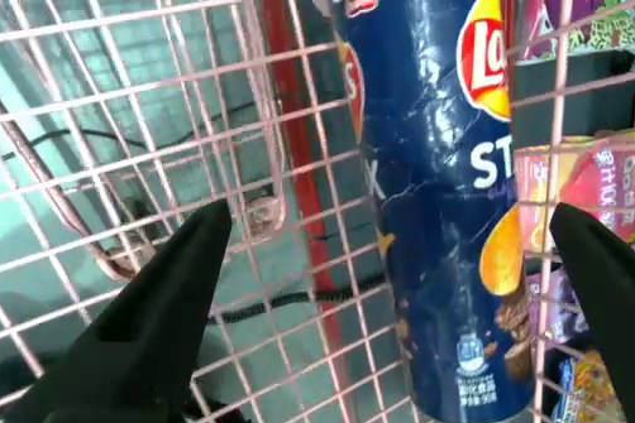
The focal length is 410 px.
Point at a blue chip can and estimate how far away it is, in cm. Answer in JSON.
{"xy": [423, 51], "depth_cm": 14.4}
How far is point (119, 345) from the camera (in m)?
0.08
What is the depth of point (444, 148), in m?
0.15
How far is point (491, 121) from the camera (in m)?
0.16
